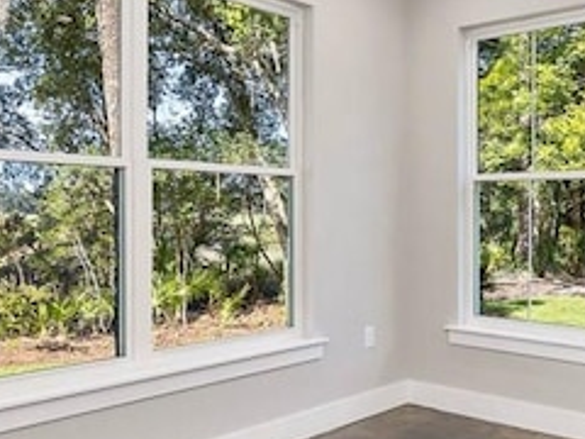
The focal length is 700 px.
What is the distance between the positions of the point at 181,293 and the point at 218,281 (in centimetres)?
21

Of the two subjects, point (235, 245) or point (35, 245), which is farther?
point (235, 245)

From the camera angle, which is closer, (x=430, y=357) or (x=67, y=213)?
(x=67, y=213)

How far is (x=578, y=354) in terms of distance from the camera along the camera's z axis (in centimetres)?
347

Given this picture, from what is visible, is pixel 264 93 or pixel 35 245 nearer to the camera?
pixel 35 245

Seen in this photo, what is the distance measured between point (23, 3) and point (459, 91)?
7.38ft

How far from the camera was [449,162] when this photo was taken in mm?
4201

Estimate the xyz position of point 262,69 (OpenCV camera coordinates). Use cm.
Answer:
(-12, -79, 393)

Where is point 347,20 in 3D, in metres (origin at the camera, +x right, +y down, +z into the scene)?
(0.34, -1.14, 4.13)

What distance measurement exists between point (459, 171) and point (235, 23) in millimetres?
1491

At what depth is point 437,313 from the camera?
13.9 ft

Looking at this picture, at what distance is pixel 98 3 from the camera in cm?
337

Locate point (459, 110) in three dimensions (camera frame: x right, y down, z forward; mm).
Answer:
(1015, -663, 4174)

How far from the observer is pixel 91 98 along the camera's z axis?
3.34 m

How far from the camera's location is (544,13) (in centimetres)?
373

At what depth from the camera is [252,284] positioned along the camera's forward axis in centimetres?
387

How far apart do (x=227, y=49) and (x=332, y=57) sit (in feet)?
1.97

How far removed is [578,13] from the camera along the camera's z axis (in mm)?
3601

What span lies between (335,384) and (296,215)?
3.22 feet

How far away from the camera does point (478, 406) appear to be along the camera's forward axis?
3.98 metres

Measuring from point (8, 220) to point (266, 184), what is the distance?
1257 millimetres
